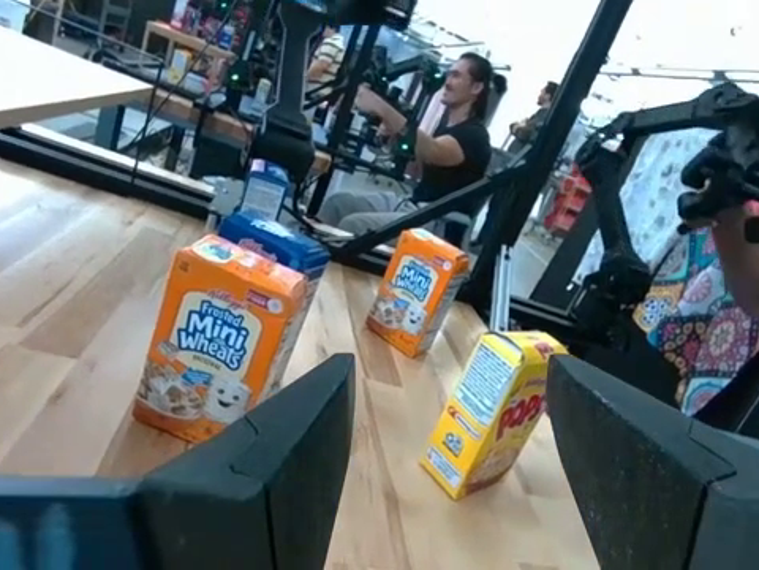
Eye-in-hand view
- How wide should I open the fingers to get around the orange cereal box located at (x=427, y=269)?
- 79 millimeters.
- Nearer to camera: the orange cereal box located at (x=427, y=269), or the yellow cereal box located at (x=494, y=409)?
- The yellow cereal box.
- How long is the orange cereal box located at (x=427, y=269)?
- 132 millimeters.
